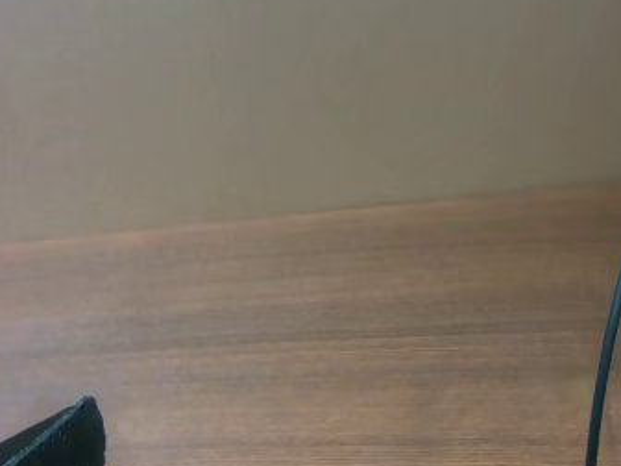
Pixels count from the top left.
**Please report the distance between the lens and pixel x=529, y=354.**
37.8 cm.

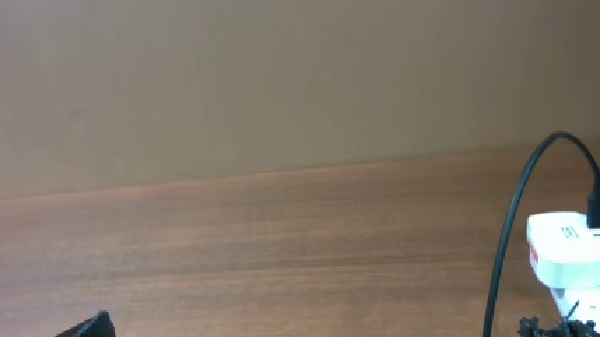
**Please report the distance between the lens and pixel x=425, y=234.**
44.5 cm.

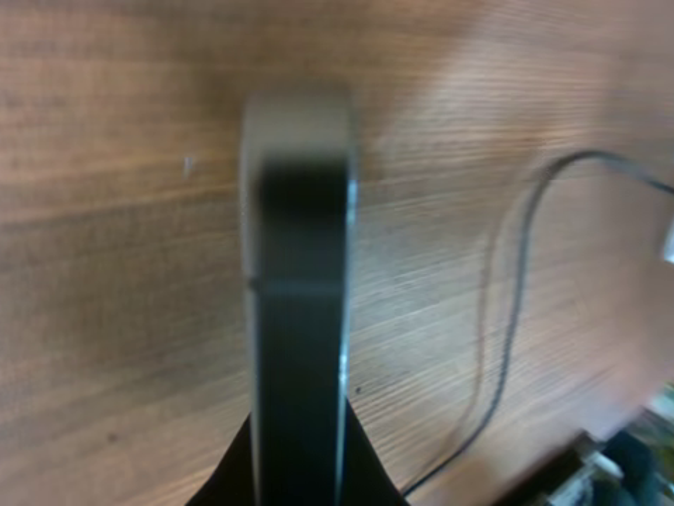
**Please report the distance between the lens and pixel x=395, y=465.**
29.4 cm.

